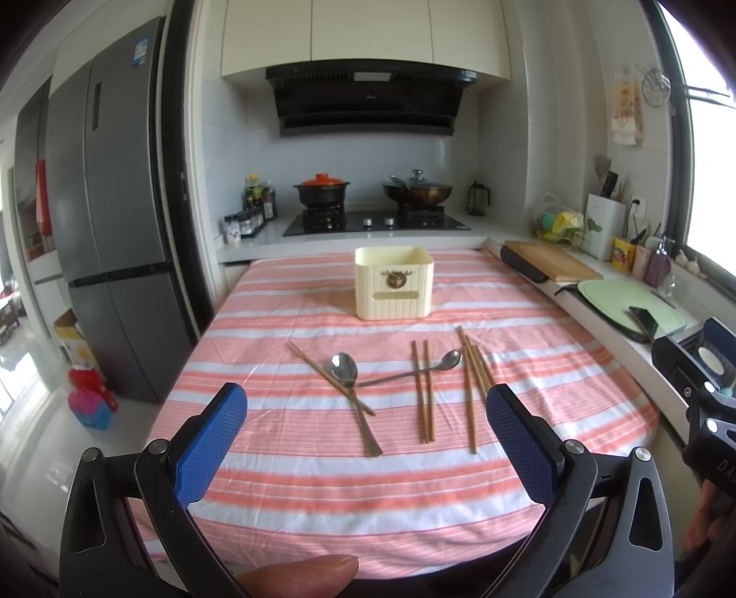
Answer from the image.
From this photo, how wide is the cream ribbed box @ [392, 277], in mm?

Roughly 157mm.

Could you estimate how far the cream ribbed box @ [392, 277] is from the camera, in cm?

Roughly 56.2cm.

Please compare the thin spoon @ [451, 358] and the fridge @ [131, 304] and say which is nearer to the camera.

The thin spoon.

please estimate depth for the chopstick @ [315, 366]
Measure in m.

Roughly 0.476m.

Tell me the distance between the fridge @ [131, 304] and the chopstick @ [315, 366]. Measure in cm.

Roughly 105.8cm.

